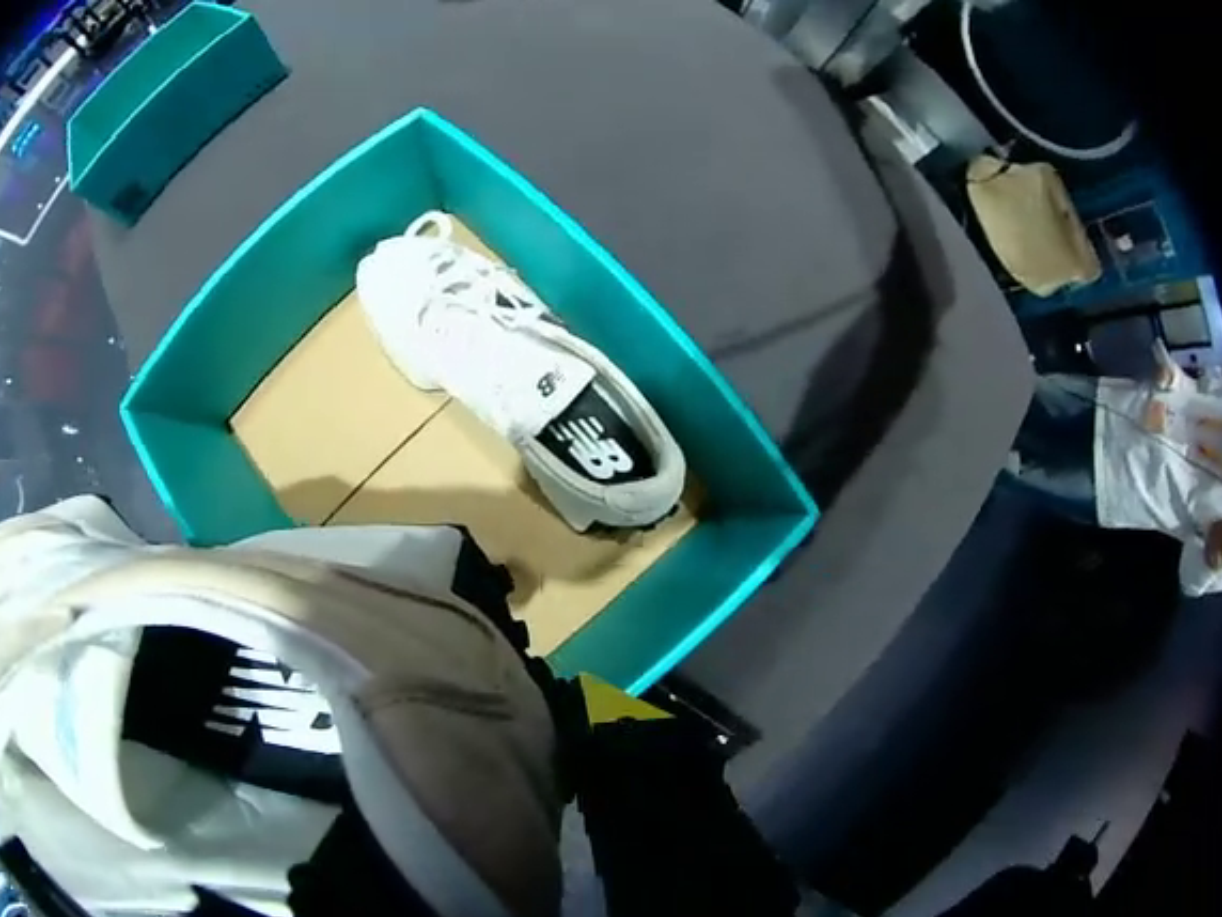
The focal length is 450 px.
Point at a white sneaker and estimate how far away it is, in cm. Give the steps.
Pixel: (522, 396)
Edges: (483, 422), (567, 331)
Size in pixels = sqrt((567 - 483)^2 + (422 - 331)^2) = 124 px
Physical size ≈ 7.4 cm
Depth = focal length * physical size / size in pixels = 450 * 7.4 / 124 = 26.9 cm
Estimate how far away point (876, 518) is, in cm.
38.1
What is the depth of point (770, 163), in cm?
34.8
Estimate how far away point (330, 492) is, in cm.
34.6
